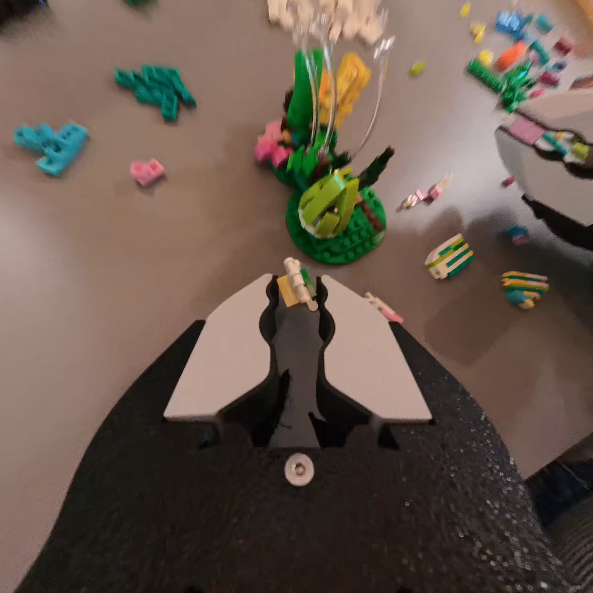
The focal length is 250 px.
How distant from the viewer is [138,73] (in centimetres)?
15.5

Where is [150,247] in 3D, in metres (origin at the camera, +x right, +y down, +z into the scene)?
(-0.082, -0.027, 0.140)

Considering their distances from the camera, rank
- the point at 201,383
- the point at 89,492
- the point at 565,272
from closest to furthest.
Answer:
the point at 89,492, the point at 201,383, the point at 565,272

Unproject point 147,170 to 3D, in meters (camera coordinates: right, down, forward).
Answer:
(-0.085, -0.072, 0.142)

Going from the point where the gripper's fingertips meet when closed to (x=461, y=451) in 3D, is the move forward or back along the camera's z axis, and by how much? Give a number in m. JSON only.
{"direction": "back", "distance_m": 0.087}

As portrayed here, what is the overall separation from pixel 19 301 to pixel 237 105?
0.176m

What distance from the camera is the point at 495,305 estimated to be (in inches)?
8.02

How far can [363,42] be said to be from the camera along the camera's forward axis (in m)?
0.235

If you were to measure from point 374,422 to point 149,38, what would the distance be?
0.869 feet

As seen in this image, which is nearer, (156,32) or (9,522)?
(9,522)

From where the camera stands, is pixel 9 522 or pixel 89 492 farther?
pixel 9 522

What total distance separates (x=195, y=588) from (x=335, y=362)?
0.176ft

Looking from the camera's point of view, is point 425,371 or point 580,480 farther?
point 580,480

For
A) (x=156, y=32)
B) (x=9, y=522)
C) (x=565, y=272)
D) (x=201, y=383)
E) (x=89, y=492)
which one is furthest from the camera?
(x=565, y=272)

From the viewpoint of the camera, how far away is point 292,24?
20.9cm

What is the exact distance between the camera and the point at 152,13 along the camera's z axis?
0.177 m

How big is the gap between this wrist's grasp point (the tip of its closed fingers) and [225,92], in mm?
150

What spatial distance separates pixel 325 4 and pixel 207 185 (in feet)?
0.699

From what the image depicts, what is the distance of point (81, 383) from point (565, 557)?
1.217 feet

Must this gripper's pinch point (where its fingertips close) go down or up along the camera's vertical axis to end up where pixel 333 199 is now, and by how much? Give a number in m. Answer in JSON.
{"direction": "up", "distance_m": 0.039}

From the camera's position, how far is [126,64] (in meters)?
0.162

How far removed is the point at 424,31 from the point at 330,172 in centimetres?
26.0

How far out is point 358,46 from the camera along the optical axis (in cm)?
23.2

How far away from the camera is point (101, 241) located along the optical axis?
13.3 cm

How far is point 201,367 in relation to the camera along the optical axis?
75 mm

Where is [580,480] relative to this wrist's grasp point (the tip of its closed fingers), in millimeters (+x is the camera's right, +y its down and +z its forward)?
(288, 197, 109)

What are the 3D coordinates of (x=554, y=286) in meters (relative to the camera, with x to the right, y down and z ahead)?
(0.238, -0.010, 0.230)
